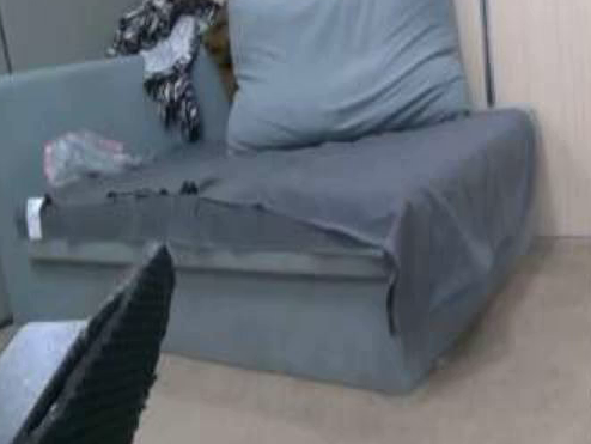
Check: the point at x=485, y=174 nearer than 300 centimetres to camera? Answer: Yes.
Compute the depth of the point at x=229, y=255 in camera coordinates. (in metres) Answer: 1.19 metres.
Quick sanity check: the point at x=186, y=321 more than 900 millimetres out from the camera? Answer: Yes.
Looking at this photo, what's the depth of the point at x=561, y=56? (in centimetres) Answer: 147 centimetres.
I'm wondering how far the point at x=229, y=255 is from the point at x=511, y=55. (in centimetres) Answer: 90 centimetres.
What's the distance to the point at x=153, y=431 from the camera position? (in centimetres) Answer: 112 centimetres.
